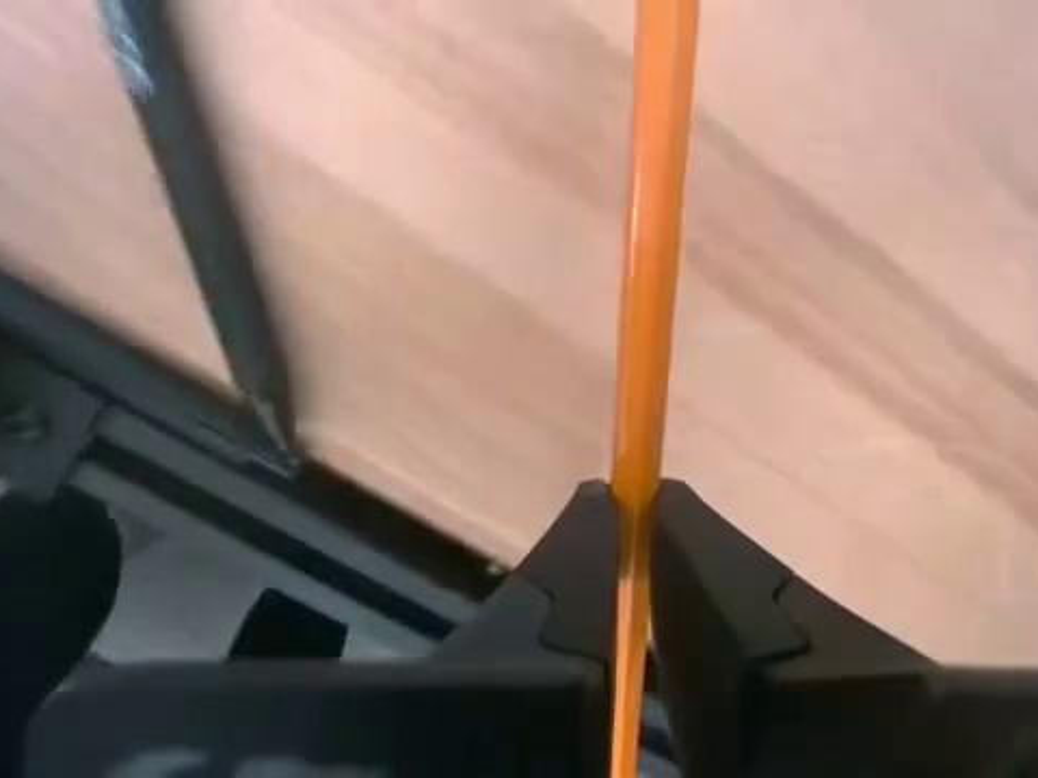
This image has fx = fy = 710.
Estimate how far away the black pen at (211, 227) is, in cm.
11.3
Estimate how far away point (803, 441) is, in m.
0.144
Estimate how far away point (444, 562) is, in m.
0.144
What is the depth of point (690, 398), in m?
0.140
